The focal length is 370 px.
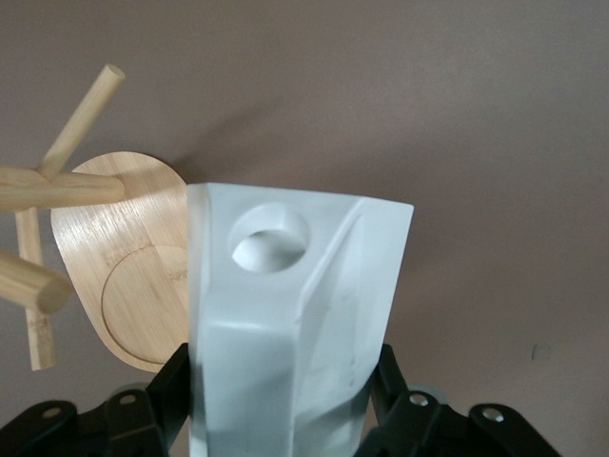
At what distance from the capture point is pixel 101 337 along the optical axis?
34.9 centimetres

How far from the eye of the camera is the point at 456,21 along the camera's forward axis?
381 mm

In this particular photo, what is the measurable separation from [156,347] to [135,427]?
0.958ft

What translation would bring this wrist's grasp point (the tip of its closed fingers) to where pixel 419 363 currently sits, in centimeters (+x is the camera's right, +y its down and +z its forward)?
(13.7, 8.6, 25.2)

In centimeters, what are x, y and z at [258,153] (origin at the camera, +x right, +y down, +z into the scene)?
(-4.9, -7.8, 36.4)

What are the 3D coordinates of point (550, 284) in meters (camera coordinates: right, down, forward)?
(0.287, 0.061, 0.431)

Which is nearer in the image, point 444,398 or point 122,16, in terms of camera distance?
point 122,16

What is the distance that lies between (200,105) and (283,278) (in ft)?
0.940

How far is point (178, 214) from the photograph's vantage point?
0.348 metres

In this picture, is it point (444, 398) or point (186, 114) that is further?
point (444, 398)

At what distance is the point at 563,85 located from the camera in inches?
16.04

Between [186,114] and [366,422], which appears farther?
[186,114]

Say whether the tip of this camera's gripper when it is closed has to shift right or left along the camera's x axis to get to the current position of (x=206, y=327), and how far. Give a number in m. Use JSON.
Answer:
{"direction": "left", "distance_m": 0.019}

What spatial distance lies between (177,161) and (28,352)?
232mm

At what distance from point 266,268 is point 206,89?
0.280 metres

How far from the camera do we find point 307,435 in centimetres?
14.5

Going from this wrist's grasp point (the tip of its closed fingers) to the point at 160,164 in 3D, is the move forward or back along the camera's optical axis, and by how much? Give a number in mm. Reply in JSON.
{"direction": "forward", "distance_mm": 177}

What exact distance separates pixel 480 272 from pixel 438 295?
5.6 cm

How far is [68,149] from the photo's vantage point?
202mm

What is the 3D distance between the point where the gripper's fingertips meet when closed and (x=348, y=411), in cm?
3.2

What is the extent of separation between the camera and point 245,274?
0.118m

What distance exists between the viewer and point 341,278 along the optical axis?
0.134 m

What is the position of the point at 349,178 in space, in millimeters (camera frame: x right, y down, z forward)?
(44, -56, 381)

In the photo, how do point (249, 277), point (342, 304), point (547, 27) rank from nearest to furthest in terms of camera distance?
point (249, 277)
point (342, 304)
point (547, 27)

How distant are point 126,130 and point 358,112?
0.740 feet

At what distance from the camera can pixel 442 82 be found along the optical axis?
0.386 m

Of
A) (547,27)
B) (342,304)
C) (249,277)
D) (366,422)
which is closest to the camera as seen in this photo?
(249,277)
